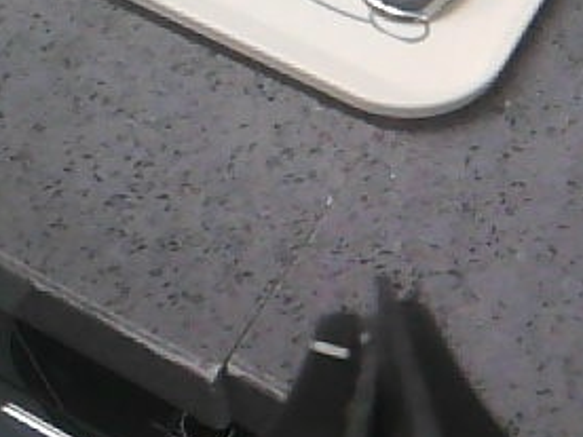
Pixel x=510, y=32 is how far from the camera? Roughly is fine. 0.32 metres
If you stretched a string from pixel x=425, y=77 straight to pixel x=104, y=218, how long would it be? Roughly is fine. 0.11 metres
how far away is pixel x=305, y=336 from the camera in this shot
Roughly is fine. 0.28 metres
